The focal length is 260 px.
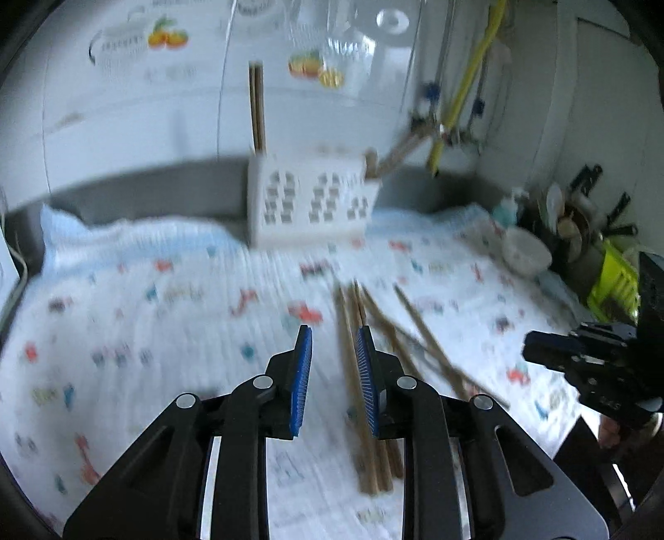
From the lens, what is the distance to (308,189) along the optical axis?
0.314m

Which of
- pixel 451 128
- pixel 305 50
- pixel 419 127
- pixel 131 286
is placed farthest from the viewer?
pixel 451 128

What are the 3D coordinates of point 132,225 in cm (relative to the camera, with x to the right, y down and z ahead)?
(-30.1, -6.4, 29.0)

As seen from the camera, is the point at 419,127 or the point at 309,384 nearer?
the point at 309,384

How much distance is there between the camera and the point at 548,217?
1.431 feet

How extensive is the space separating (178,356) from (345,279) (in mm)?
221

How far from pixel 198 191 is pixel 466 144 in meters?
0.550

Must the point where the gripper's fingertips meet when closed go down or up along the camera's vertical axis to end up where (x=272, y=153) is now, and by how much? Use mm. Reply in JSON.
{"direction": "up", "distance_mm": 166}

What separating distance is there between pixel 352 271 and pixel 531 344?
243 millimetres

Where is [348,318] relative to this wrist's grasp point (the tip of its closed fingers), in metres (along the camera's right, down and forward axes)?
(0.015, 0.020, 0.145)

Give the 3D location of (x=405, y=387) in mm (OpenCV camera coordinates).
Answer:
(23, 38, 74)

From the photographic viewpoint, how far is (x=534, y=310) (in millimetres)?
346

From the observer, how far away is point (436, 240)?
0.476 metres

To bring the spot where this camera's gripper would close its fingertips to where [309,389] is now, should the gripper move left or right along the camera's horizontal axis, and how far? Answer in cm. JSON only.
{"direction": "left", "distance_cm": 2.2}

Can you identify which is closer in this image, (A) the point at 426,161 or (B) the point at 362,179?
(B) the point at 362,179

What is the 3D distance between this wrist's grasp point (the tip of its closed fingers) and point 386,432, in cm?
7.1

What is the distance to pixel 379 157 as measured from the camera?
47.0 cm

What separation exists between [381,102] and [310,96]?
0.138m

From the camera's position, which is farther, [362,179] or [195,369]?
[362,179]

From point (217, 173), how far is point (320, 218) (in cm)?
17.5

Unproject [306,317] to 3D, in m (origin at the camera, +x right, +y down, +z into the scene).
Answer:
(-0.030, 0.052, 0.271)

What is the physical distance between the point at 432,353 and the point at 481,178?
575 millimetres

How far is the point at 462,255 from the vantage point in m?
0.445

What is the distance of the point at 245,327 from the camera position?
0.799 ft

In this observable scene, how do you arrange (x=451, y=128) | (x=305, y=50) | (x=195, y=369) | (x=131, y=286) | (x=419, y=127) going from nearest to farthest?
1. (x=195, y=369)
2. (x=131, y=286)
3. (x=305, y=50)
4. (x=419, y=127)
5. (x=451, y=128)

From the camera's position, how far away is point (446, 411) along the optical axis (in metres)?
0.068

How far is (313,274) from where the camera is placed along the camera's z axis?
0.329 meters
